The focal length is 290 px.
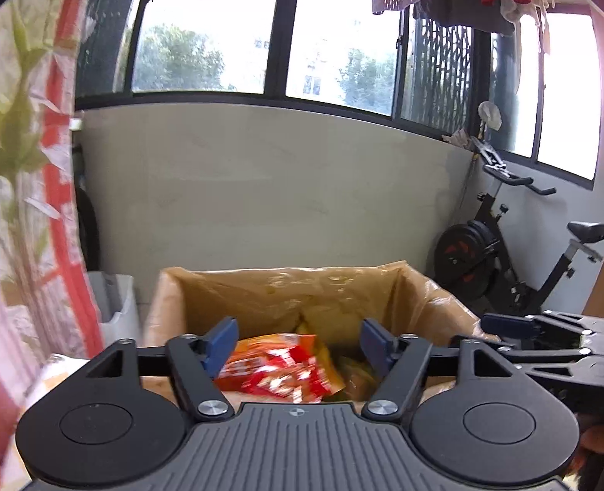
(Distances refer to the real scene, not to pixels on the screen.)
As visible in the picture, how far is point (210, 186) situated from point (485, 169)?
1.316m

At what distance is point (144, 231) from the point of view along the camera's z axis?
46.52 inches

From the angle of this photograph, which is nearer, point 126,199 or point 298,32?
point 126,199

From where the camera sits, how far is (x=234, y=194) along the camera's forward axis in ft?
4.187

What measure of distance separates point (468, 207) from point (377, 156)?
31.35 inches

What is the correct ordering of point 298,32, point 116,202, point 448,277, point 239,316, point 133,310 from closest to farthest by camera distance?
point 239,316 → point 133,310 → point 116,202 → point 298,32 → point 448,277

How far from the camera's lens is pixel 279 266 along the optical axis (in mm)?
1487

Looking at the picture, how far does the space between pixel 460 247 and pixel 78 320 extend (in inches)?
70.38

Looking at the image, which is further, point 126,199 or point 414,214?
point 414,214

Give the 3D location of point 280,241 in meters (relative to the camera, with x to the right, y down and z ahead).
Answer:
(-0.107, -0.018, 1.443)

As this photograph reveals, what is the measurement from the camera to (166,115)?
1045 mm

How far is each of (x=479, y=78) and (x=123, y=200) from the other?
243.3cm

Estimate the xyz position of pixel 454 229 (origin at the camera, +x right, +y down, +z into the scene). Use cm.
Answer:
(92.4, -10.5, 156.9)

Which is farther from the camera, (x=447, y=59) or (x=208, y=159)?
(x=447, y=59)

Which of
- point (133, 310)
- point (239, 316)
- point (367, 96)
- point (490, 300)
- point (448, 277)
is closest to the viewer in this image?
point (239, 316)

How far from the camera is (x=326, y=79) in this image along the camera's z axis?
1.363 metres

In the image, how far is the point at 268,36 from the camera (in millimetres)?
1178

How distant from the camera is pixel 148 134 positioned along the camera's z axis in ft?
3.425

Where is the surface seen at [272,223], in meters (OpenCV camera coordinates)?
(-0.145, -0.108, 1.393)

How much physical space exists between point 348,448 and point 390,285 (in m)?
0.324

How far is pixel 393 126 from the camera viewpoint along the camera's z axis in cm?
150.7

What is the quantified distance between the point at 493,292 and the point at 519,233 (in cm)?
42.3

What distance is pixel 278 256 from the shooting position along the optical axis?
1.468m
